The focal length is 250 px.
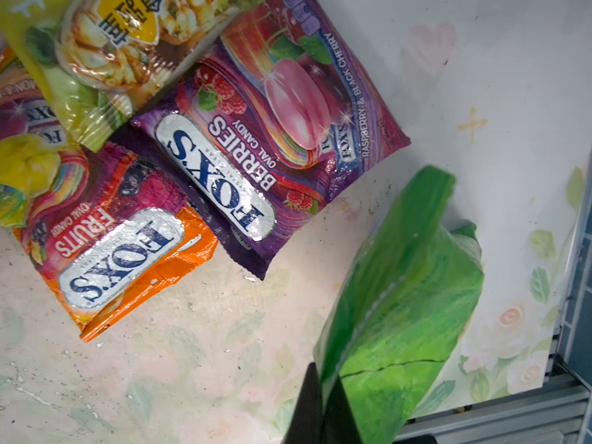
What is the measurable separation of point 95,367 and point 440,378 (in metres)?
0.37

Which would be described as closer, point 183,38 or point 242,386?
point 183,38

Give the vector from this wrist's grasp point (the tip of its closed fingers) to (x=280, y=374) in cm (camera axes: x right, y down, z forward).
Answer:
(-2.3, 9.8, 17.1)

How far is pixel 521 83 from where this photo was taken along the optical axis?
193mm

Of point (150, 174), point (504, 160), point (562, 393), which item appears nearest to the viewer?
point (150, 174)

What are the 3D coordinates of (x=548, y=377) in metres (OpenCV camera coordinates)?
(0.360, 0.207, 0.313)

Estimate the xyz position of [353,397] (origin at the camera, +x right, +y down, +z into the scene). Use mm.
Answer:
(18, 50, 72)

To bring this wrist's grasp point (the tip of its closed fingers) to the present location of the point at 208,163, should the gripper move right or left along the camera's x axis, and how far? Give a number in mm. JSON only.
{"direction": "left", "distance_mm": 65}

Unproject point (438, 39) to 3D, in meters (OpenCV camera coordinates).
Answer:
(0.108, -0.128, 0.184)

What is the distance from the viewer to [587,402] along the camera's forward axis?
0.30 meters

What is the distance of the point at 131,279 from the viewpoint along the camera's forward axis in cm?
20.0

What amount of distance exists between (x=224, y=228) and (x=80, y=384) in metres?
0.22

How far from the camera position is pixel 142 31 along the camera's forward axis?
13.8 centimetres

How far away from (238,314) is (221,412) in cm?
12.0

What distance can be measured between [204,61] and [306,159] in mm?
83

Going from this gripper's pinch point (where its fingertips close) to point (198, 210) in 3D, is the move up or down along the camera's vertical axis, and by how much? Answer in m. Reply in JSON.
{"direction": "up", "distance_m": 0.061}

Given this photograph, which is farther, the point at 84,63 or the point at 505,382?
the point at 505,382

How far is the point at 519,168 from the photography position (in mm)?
211

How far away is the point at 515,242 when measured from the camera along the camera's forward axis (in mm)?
231

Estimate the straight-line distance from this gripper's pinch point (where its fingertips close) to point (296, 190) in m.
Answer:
0.12

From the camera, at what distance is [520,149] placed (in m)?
0.21

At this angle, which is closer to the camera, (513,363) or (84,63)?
(84,63)

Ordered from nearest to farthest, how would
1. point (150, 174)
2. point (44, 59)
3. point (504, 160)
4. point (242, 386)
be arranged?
point (44, 59) < point (150, 174) < point (504, 160) < point (242, 386)

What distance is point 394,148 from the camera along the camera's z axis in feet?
0.58

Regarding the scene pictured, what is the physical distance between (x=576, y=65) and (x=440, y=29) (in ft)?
0.41

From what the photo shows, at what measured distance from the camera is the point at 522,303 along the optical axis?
0.25 metres

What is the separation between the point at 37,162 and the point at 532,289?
430 millimetres
